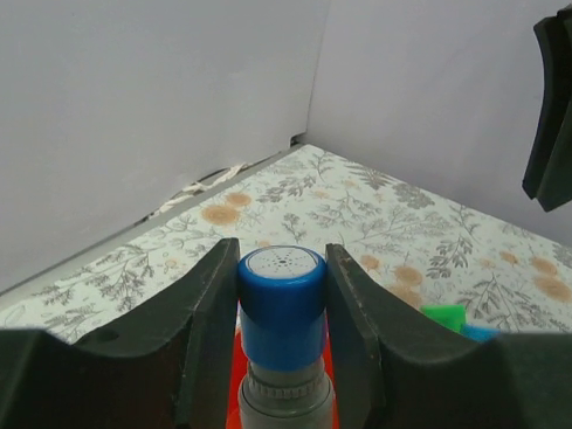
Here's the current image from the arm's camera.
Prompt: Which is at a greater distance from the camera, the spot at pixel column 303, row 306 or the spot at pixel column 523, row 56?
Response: the spot at pixel column 523, row 56

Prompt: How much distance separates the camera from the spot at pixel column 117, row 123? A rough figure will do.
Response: 0.42 m

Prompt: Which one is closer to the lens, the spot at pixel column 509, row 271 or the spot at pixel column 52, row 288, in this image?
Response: the spot at pixel column 52, row 288

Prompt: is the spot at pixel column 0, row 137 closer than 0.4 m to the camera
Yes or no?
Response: yes

